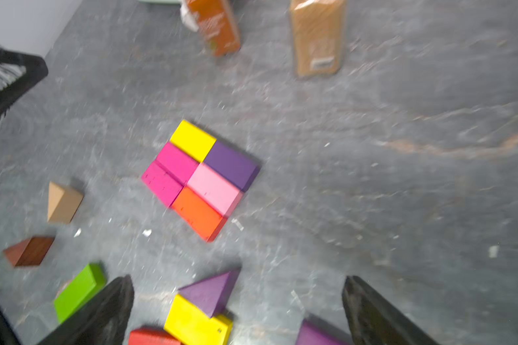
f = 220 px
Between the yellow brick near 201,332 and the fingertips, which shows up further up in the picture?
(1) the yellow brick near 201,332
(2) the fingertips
2
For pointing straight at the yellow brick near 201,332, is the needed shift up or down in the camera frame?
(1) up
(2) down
2
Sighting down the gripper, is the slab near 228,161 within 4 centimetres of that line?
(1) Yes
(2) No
1
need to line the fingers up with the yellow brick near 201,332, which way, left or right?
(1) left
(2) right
1
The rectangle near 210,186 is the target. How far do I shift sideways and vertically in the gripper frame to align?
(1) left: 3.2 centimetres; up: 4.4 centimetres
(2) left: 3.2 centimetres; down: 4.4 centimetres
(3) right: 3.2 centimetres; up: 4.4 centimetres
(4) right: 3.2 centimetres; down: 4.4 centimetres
2
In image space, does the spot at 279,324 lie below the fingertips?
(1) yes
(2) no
1
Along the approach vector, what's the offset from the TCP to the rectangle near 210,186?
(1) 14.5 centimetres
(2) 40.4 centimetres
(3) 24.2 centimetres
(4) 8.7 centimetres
1
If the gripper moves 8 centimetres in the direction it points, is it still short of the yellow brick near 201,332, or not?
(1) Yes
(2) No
2
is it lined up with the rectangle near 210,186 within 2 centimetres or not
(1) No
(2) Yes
1
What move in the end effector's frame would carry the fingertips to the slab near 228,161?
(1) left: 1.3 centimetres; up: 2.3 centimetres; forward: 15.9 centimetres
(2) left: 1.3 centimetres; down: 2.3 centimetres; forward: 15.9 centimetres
2
